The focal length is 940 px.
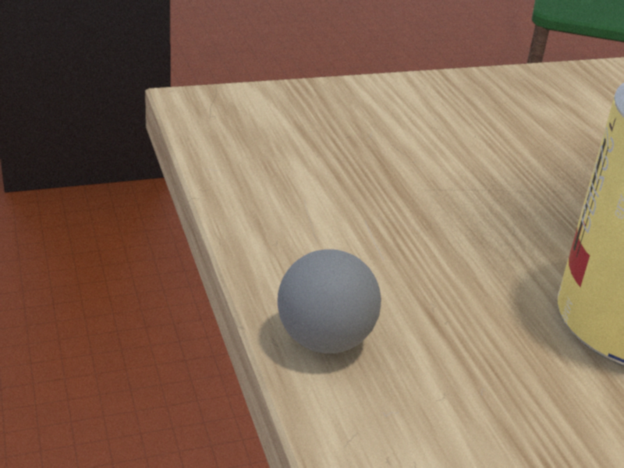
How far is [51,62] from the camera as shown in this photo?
6.612 feet

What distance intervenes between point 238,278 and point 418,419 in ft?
0.369

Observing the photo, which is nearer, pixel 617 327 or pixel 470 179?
pixel 617 327

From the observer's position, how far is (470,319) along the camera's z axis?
1.373 feet

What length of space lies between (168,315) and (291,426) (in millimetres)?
1513

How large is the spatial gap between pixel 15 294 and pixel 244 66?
1219 millimetres

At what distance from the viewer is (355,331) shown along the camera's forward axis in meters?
0.371

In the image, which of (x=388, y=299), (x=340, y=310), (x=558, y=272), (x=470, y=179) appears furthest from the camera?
(x=470, y=179)

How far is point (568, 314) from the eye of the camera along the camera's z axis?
0.411 m

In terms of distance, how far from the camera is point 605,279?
0.384m

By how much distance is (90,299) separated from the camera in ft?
6.111

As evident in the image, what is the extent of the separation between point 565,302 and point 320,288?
118 millimetres

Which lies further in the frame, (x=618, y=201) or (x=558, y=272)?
(x=558, y=272)

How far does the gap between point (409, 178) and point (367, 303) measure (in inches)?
6.32

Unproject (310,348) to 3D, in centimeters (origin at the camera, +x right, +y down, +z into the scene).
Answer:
(0.0, 4.6, 37.9)

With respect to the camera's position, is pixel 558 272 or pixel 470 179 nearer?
pixel 558 272

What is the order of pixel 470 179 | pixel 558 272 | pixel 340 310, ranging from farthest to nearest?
pixel 470 179, pixel 558 272, pixel 340 310

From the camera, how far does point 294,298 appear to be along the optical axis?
14.60 inches

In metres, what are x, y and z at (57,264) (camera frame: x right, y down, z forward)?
(-0.529, 0.064, 1.949)

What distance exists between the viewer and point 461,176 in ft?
1.718

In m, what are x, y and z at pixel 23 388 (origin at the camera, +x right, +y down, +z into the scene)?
(-0.506, 0.270, 1.648)

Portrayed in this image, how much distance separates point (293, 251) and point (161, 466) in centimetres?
116.0

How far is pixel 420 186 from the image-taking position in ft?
1.679
